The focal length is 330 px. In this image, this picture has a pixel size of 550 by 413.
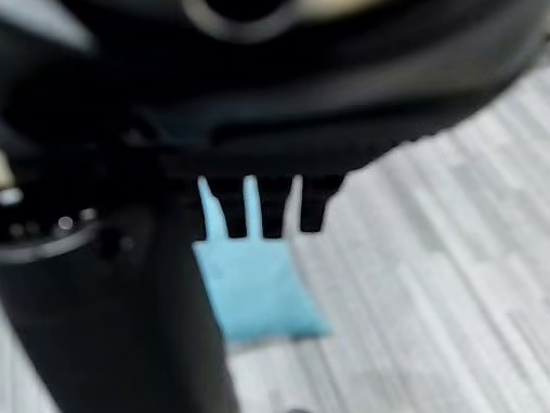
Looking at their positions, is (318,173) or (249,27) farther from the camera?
(318,173)

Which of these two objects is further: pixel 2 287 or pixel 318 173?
pixel 318 173

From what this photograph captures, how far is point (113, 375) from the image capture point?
5.3cm

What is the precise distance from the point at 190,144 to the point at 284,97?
0.017 metres

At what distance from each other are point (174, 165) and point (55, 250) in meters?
0.024

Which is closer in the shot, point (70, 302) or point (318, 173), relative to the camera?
point (70, 302)

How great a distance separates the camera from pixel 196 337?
0.211 ft

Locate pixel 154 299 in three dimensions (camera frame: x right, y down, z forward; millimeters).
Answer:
(-20, 16, 54)

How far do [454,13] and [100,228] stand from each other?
0.058 m

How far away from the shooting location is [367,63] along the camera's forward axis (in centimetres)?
4.7

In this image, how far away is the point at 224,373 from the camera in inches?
3.19

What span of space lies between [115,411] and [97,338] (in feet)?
0.055

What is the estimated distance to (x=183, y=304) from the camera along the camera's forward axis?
61 mm

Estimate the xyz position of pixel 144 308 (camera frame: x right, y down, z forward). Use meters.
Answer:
(-0.022, 0.017, 0.052)

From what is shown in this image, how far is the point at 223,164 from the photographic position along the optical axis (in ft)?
0.200

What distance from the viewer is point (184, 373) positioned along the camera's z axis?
6.1 cm

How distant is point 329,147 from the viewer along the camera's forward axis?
5.8cm

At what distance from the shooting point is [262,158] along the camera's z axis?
5.9 centimetres

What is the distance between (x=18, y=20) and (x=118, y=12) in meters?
0.013

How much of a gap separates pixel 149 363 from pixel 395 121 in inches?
2.28

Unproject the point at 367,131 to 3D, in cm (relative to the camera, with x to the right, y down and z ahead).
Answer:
(1.5, -1.2, 5.5)
